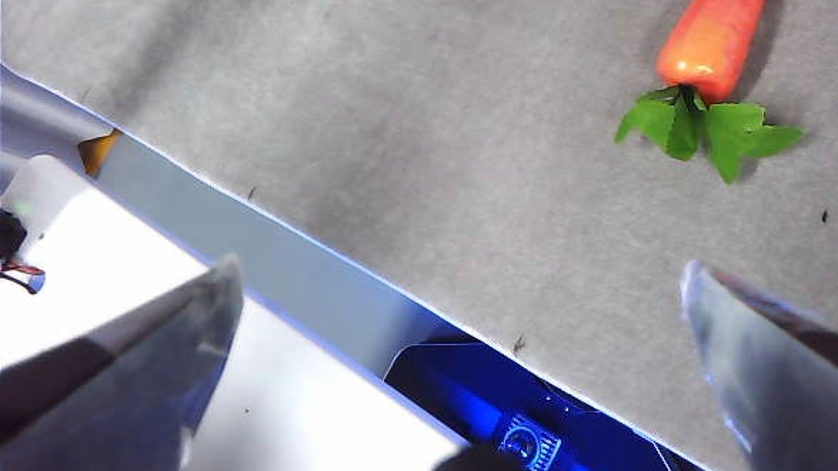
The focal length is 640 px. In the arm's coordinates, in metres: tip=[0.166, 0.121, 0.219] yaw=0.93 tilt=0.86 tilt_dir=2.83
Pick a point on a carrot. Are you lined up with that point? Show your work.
Carrot: pixel (728, 0)
Going straight down, the gripper lands at: (618, 378)
Offset right in the image ~ 0.078 m
Offset up in the image ~ 0.179 m
Image right, in the arm's axes = (cos(yaw), sin(yaw)) = (cos(0.93), sin(0.93)) = (0.598, 0.802)
Image up, in the arm's axes = (-sin(yaw), cos(yaw)) = (-0.802, 0.598)
Move = offset right * image right + offset up * image up = 0.078 * (0.598, 0.802) + 0.179 * (-0.802, 0.598) = (-0.097, 0.170) m
Target = tip + move = (0.166, 0.121) + (-0.097, 0.170) = (0.069, 0.291) m
Length of the move = sqrt((-0.097)**2 + 0.170**2) = 0.196 m
Lined up (within 0.02 m)? 0.196 >= 0.02, so no
